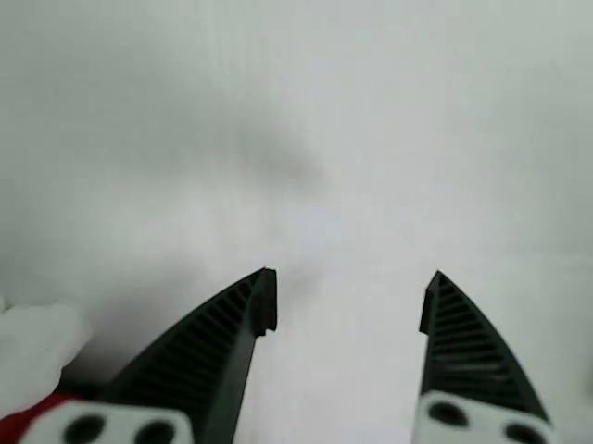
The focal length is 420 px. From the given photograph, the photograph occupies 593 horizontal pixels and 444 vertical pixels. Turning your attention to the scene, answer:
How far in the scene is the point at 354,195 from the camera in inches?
6.29

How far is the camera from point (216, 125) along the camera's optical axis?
15.0 centimetres

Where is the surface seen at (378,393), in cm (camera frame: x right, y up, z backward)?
(3.9, -8.0, -19.8)

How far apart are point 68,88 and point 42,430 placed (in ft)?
0.390

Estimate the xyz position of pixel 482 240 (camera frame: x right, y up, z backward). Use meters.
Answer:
(0.074, -0.007, -0.167)

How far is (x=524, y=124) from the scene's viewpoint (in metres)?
0.150

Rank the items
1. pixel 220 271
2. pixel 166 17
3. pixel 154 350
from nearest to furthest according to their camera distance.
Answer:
pixel 154 350 < pixel 166 17 < pixel 220 271

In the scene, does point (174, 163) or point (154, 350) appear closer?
point (154, 350)

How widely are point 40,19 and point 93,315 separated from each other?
11.6 centimetres

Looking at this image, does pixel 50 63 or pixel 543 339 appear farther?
pixel 543 339

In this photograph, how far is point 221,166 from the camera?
156 millimetres

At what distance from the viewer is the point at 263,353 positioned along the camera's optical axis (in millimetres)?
189

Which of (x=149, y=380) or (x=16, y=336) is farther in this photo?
(x=16, y=336)

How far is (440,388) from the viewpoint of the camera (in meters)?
0.080

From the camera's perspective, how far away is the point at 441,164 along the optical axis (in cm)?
15.5

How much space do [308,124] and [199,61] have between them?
0.139 feet

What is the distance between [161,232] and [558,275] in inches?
6.38

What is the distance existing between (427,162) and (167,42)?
0.329 feet

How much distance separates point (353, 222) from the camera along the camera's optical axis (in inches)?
6.45

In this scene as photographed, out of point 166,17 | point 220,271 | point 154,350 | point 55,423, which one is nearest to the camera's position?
point 55,423

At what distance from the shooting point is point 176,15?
13.7 centimetres

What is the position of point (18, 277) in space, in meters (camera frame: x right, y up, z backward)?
(-0.116, -0.022, -0.175)

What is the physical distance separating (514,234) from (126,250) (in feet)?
0.508
